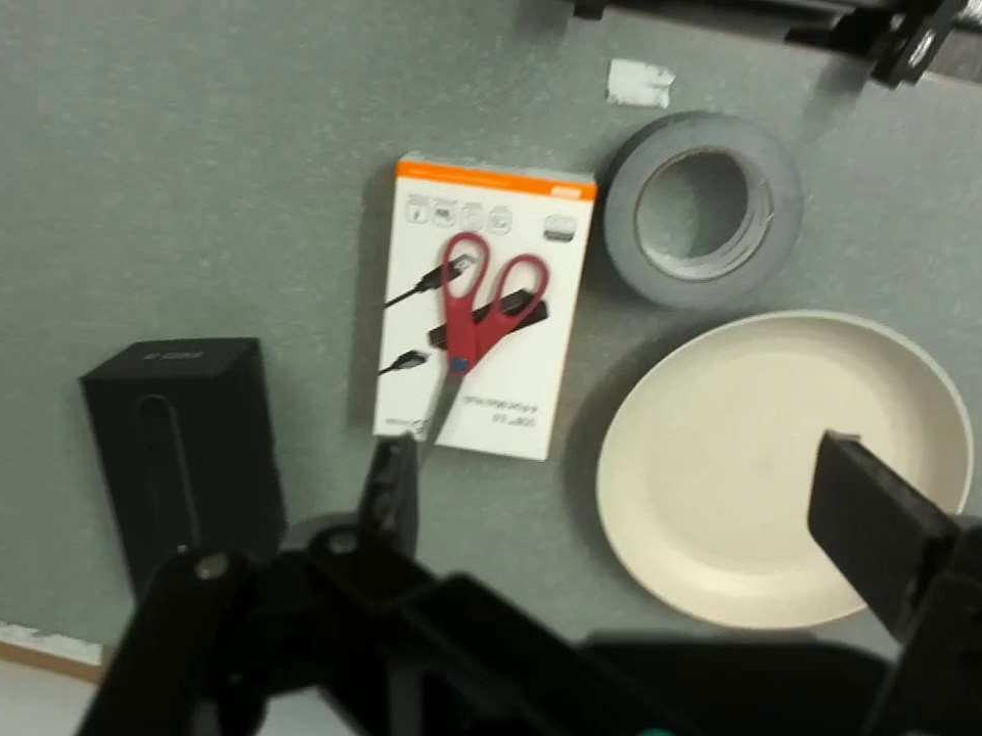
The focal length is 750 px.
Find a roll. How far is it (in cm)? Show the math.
Position in the image: (706, 279)
Endpoints: (684, 307), (720, 115)
Size in the image = √((720 - 684)² + (307 - 115)²) = 195 px
Physical size ≈ 11.8 cm
Depth = focal length · physical size / size in the image = 750 · 11.8 / 195 = 45.4 cm
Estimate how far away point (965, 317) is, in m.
0.51
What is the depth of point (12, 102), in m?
0.54
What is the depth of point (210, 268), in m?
0.57
